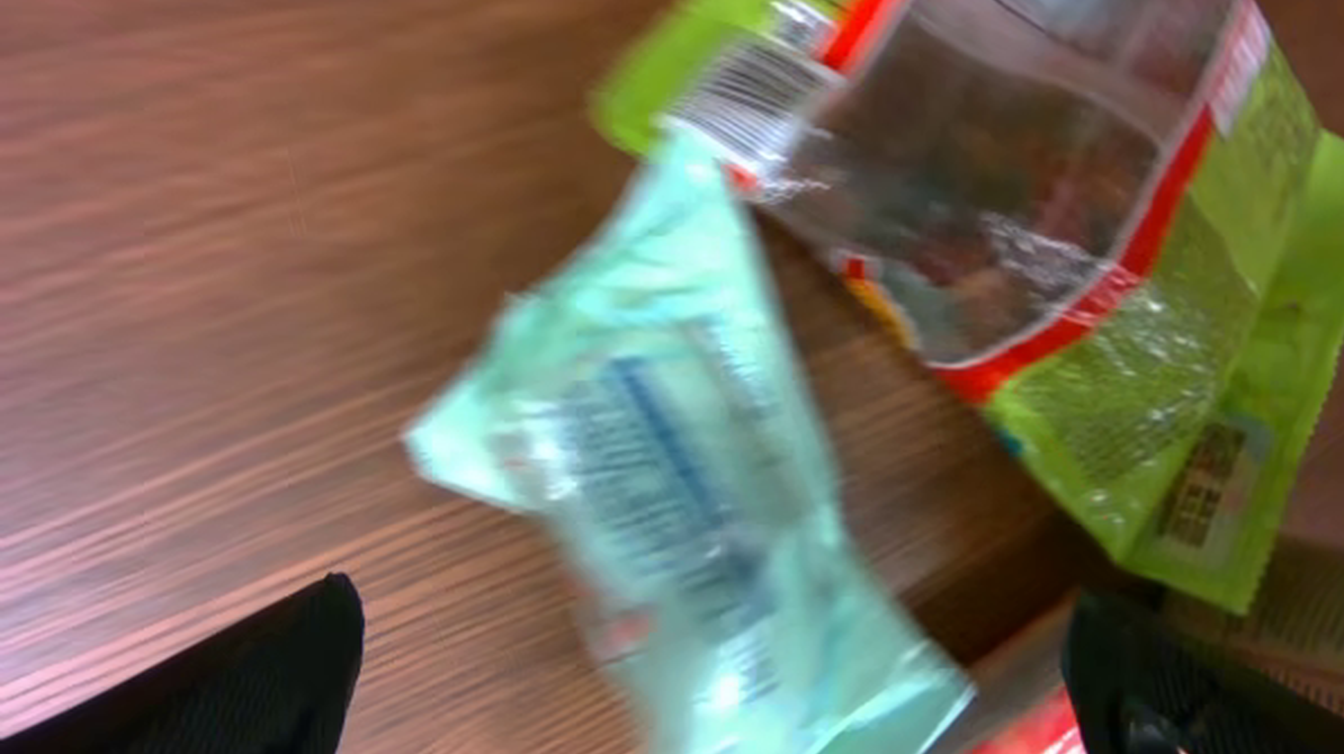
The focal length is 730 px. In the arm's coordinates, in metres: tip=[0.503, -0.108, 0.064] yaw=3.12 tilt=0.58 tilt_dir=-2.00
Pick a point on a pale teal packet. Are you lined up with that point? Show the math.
Pale teal packet: at (622, 424)
Where the gripper would land: (668, 572)
Offset right in the picture ~ -0.009 m
Offset up in the picture ~ 0.025 m
Picture right, in the arm's axes = (cos(yaw), sin(yaw)) = (cos(3.12), sin(3.12)) = (-1.000, 0.022)
Picture up, in the arm's axes = (-sin(yaw), cos(yaw)) = (-0.022, -1.000)
Move = offset right * picture right + offset up * picture up = -0.009 * (-1.000, 0.022) + 0.025 * (-0.022, -1.000) = (0.008, -0.025) m
Target = tip + move = (0.503, -0.108) + (0.008, -0.025) = (0.511, -0.133) m
Length of the move = sqrt(0.008**2 + (-0.025)**2) = 0.026 m
Lined up (within 0.02 m)? 0.026 >= 0.02, so no
